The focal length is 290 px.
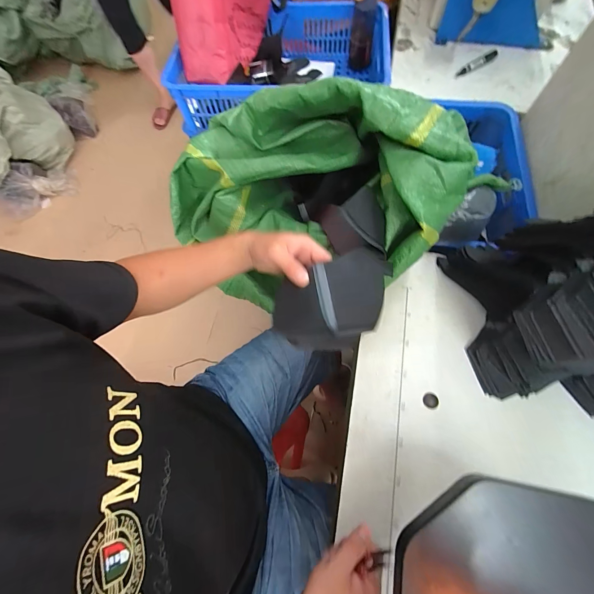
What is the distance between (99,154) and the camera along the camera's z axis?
168.1 centimetres

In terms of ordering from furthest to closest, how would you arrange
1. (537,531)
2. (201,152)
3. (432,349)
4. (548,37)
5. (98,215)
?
(98,215) → (548,37) → (201,152) → (432,349) → (537,531)

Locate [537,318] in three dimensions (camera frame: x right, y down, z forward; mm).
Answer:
(289, 26, 348)

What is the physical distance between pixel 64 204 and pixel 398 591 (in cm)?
199.0

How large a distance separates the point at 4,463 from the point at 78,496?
5.1cm

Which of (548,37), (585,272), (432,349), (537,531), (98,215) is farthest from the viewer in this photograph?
(98,215)

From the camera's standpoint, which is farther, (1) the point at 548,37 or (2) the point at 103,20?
(2) the point at 103,20

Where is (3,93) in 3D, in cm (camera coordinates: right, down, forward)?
(-140.4, -97.6, 138.6)

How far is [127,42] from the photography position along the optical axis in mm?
1696

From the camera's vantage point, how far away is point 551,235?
36.6 cm

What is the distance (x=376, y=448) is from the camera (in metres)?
0.42

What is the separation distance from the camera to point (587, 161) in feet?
1.58

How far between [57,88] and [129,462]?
238.1cm

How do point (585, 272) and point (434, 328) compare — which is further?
point (434, 328)

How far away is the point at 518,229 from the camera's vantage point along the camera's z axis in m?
0.40

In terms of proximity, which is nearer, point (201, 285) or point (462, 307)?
point (201, 285)

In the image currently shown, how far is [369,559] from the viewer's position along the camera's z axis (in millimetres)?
318

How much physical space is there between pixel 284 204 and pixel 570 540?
0.65 m

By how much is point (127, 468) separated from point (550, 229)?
1.724 feet

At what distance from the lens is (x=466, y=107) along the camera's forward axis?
0.69 m

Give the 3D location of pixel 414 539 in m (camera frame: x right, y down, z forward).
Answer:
(0.099, 0.203, 0.242)

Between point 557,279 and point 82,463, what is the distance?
0.48m

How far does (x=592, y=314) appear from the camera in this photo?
0.29 m
